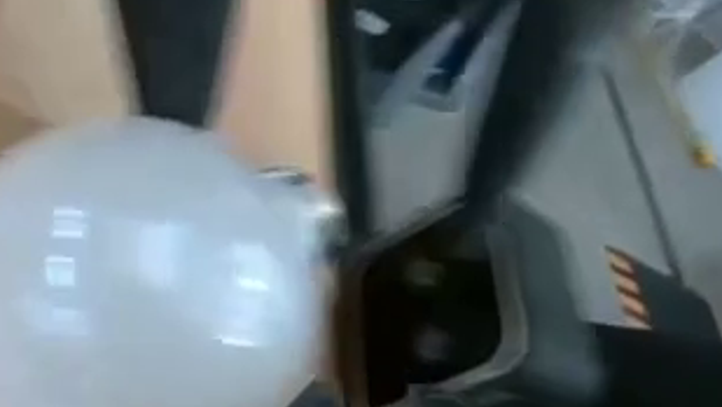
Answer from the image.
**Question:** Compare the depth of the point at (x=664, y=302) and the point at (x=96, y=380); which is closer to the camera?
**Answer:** point at (x=96, y=380)

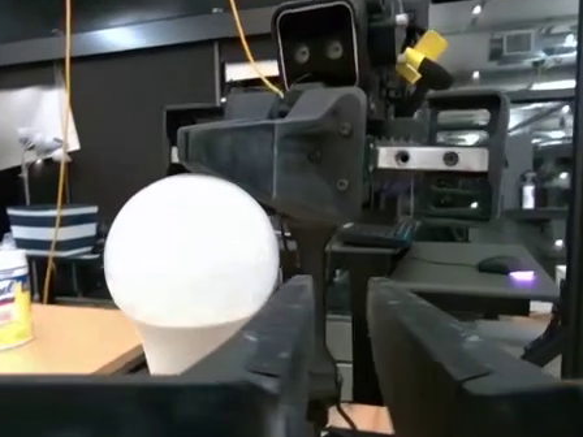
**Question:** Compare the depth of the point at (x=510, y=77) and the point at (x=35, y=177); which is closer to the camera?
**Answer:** point at (x=510, y=77)

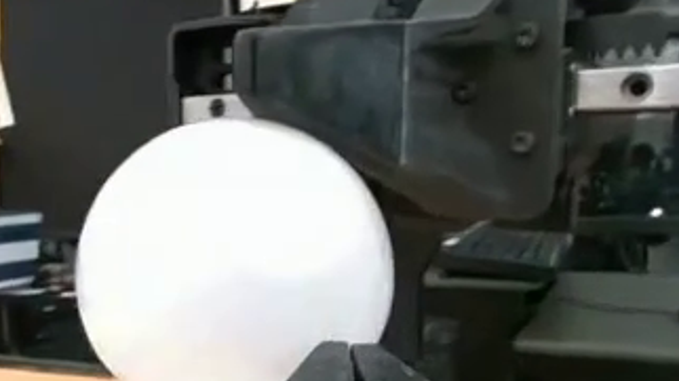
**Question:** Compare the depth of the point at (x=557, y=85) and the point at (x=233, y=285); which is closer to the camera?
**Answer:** point at (x=233, y=285)

